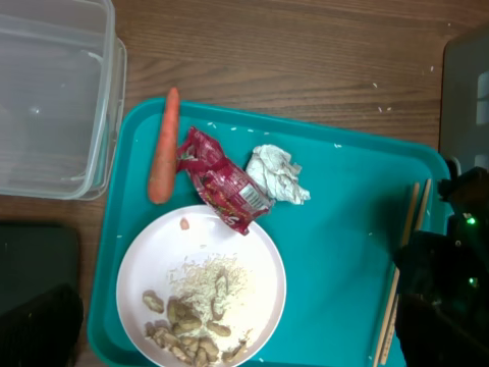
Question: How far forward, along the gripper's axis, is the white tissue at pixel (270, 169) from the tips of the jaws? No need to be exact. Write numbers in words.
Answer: Twenty-six centimetres.

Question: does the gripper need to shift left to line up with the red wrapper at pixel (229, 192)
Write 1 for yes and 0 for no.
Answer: 1

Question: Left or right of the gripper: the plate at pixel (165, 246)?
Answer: Left.

